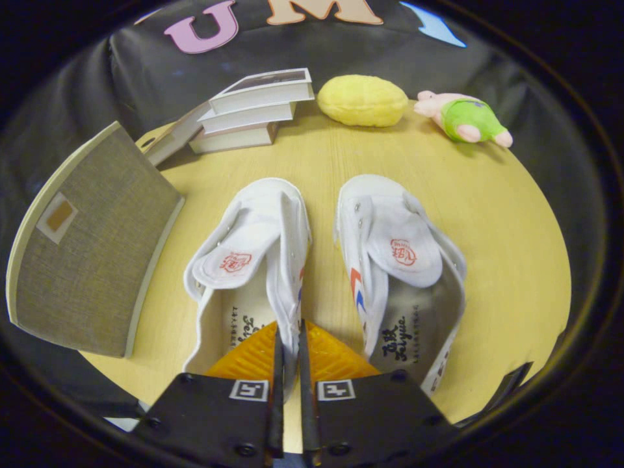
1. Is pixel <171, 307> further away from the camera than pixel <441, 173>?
nope
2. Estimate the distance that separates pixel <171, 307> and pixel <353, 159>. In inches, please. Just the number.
13
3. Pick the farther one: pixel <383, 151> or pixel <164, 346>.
pixel <383, 151>
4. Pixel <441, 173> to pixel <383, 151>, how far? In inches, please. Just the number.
4
